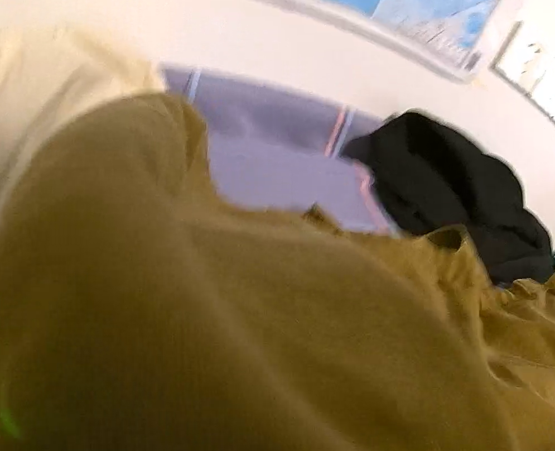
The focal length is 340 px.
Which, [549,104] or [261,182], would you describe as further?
[549,104]

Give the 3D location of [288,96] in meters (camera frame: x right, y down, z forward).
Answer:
(0.010, -0.147, 0.372)

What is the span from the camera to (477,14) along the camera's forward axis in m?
0.339

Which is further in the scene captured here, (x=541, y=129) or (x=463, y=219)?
(x=541, y=129)

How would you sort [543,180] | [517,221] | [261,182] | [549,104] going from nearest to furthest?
[261,182] < [517,221] < [549,104] < [543,180]

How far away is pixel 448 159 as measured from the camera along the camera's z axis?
1.131 ft

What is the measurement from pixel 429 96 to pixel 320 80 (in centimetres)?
16.7

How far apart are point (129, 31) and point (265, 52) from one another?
148mm

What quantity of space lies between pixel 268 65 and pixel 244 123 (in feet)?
0.239

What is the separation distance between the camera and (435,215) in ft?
1.023

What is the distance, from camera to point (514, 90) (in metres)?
0.434

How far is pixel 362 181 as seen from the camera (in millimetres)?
334

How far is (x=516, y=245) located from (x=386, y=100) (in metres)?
0.249

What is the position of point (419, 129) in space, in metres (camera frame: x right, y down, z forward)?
(0.161, -0.117, 0.367)

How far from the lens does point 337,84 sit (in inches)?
15.53

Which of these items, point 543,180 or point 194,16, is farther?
point 543,180

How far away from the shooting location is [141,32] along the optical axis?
29.7 centimetres

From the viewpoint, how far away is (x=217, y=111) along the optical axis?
35.9 cm

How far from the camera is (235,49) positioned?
1.115 feet

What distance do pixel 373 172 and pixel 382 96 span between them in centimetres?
14.4

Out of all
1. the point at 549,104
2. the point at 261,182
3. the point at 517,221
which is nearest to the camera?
the point at 261,182

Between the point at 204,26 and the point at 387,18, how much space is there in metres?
0.207

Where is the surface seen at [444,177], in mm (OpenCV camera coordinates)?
(180, -59, 343)
